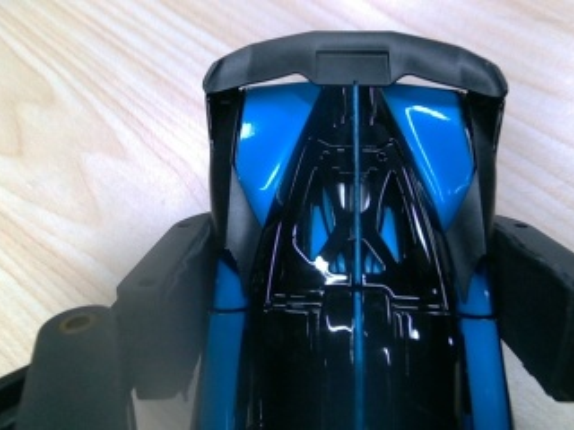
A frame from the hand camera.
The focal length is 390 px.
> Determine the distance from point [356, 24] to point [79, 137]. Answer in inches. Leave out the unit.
4.4
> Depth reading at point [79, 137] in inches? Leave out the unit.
5.6
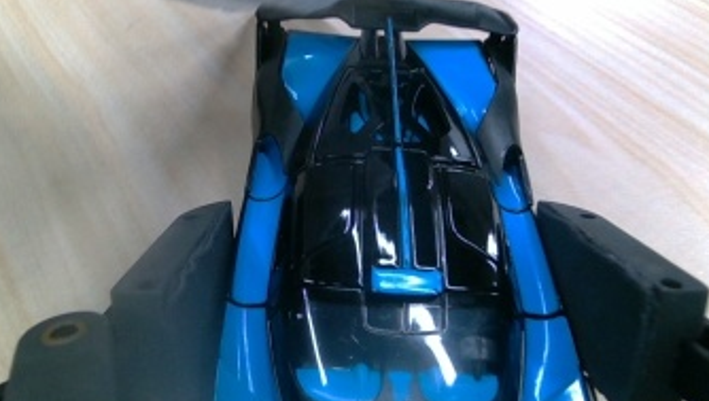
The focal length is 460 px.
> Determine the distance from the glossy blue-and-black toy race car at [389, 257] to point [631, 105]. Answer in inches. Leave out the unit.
4.8
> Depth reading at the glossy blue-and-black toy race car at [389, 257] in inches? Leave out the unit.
2.9
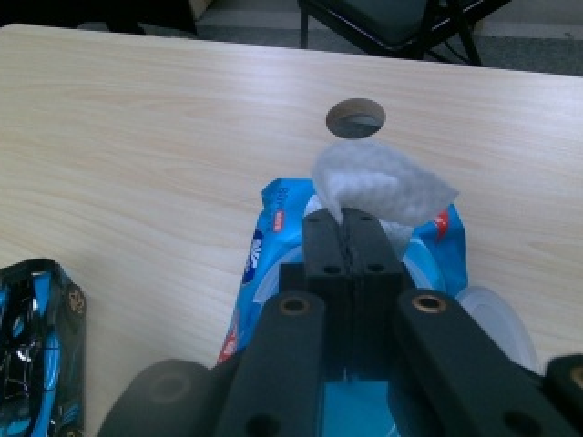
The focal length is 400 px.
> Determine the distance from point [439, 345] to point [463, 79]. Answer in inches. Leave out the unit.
12.9
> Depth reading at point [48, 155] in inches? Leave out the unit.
15.0
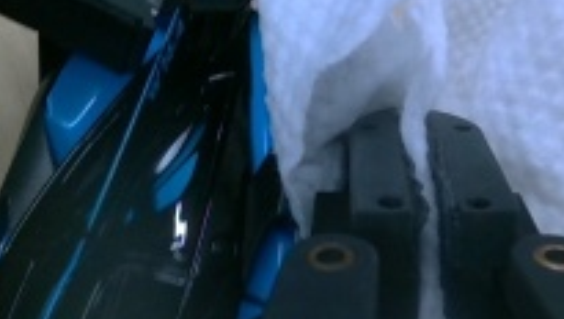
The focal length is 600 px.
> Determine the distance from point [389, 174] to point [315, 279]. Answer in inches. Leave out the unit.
0.8
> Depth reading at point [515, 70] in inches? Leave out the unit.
3.7
